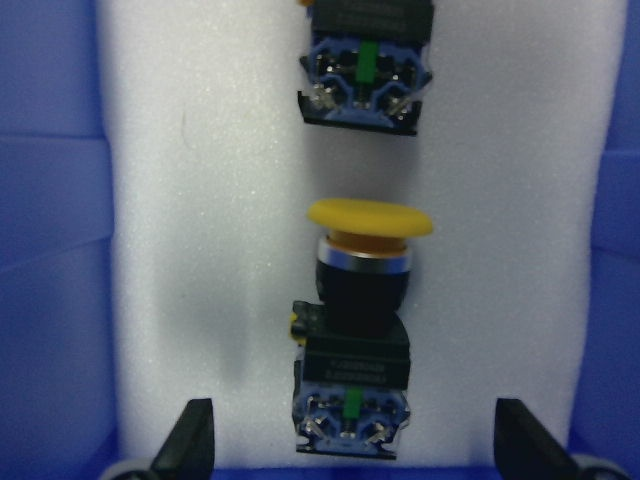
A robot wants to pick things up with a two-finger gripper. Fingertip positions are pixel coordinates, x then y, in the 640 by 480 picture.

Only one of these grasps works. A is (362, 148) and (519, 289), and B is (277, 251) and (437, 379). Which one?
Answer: B

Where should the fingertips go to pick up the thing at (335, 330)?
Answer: [[262, 301], [434, 328]]

